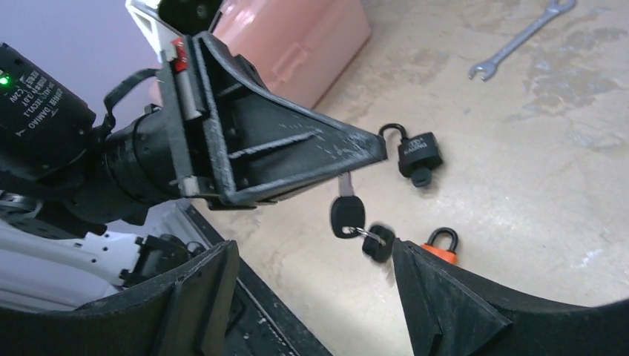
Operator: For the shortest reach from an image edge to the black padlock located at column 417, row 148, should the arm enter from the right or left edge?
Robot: right
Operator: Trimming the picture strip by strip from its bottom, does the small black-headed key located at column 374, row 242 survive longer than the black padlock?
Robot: no
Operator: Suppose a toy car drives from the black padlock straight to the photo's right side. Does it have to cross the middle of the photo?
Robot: no
